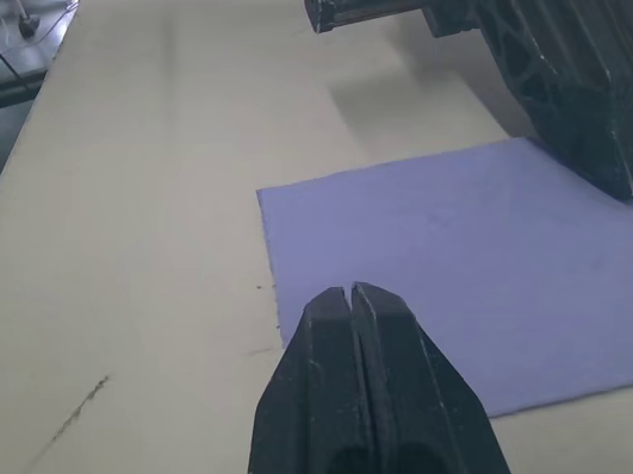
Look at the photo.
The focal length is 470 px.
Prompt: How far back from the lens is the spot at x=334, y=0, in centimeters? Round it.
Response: 13 centimeters

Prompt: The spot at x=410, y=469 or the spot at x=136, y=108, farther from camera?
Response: The spot at x=136, y=108

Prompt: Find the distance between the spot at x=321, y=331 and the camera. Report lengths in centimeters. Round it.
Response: 8 centimeters

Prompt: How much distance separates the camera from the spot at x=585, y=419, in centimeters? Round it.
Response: 9 centimeters

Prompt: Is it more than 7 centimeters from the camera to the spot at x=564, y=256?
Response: Yes

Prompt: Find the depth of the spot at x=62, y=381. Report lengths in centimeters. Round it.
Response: 10 centimeters

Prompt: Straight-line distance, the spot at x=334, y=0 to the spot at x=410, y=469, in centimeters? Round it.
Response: 12 centimeters

